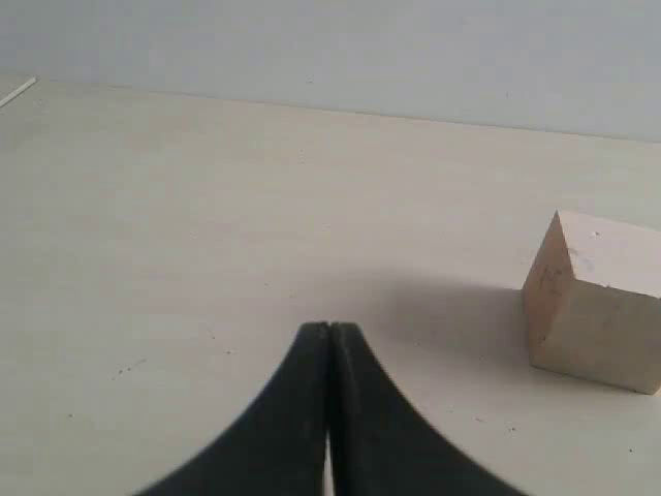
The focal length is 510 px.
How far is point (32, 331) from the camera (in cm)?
33.3
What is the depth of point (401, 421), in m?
0.077
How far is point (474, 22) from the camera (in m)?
0.598
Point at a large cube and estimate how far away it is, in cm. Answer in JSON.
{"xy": [599, 303], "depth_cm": 30.8}
